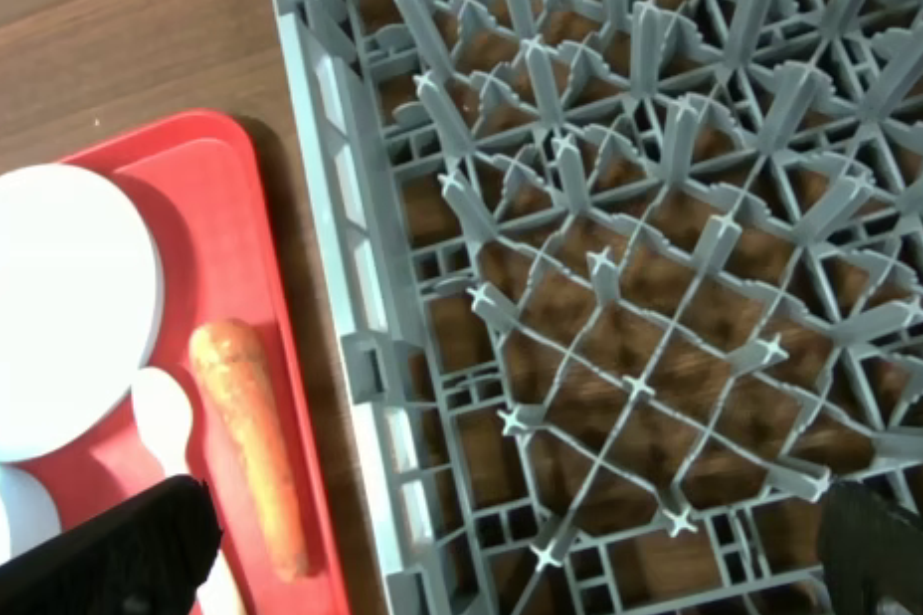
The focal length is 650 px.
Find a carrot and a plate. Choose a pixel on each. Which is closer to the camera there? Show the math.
Carrot: at (225, 351), depth ≈ 34.5 cm
Plate: at (30, 301), depth ≈ 41.2 cm
Comparison: 34.5 < 41.2
Closer: carrot
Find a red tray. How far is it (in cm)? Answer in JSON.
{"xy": [182, 164], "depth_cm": 41.5}
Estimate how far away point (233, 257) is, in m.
0.394
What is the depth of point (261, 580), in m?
0.350
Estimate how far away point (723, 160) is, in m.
0.341
